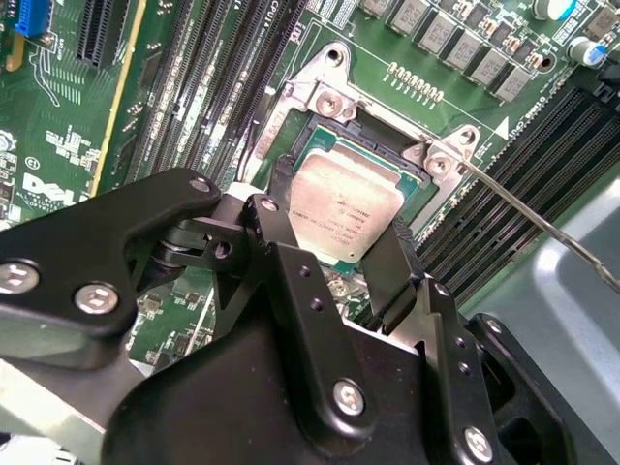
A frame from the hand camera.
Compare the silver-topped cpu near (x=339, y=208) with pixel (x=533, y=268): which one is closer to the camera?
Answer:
the silver-topped cpu near (x=339, y=208)
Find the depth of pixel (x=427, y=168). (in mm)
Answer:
142 mm
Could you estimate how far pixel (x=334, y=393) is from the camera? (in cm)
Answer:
6.2 cm
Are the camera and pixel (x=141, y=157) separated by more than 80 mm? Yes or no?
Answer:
yes
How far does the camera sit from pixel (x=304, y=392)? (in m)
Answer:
0.062 m
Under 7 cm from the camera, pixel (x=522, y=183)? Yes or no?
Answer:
no
